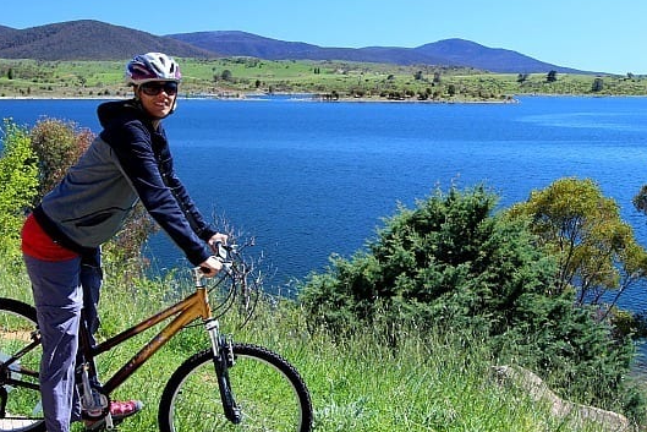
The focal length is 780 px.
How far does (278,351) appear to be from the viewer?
7028mm

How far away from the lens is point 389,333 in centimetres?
1042

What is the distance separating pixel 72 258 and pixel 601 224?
102 ft

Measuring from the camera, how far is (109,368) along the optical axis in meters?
6.20

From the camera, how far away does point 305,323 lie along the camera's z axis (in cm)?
1035

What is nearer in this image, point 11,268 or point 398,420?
point 398,420

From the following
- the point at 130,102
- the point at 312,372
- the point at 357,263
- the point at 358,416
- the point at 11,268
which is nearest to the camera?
the point at 130,102

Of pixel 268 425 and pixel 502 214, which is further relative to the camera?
pixel 502 214

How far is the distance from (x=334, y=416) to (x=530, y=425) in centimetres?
157

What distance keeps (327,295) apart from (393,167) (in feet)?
171

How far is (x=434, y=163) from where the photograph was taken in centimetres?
7029

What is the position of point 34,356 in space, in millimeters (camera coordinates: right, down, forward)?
(-2016, 984, 5664)

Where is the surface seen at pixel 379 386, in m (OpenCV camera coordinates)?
(0.44, 1.33, 6.10)

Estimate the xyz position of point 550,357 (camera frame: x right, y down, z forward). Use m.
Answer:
(3.88, 2.42, 13.06)

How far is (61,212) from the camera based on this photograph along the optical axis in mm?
4219

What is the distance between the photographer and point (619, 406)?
36.2 ft

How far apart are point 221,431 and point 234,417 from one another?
8.5 inches

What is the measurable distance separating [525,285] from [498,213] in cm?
177

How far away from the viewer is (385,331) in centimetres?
981

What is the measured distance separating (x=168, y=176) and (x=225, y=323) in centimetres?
378

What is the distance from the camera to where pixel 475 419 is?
219 inches

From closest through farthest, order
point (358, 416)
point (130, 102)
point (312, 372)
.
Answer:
point (130, 102) < point (358, 416) < point (312, 372)

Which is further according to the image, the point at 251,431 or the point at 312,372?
the point at 312,372
